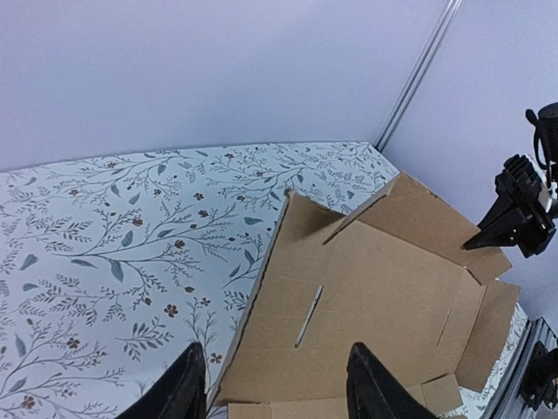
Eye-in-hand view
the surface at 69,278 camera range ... 308 mm
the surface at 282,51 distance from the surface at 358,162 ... 368 mm
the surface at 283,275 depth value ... 215 mm
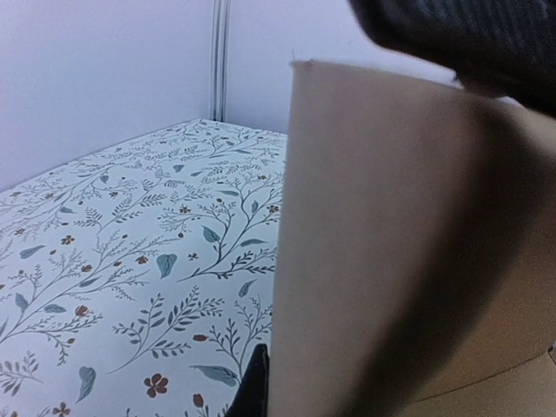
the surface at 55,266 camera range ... 230 mm
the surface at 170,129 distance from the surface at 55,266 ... 471 mm
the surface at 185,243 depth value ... 286 mm
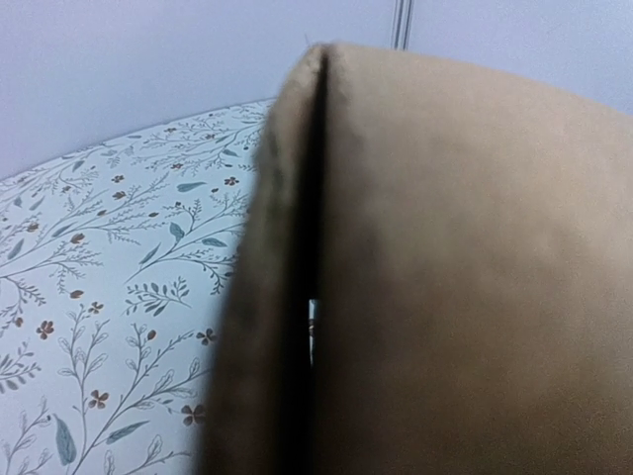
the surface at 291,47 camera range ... 560 mm
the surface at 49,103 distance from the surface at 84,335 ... 363 mm
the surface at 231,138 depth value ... 443 mm
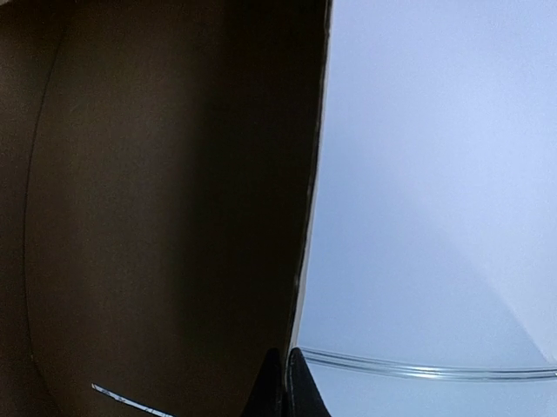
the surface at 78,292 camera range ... 131 mm
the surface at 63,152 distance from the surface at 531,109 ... 819 mm
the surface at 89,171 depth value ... 131 mm
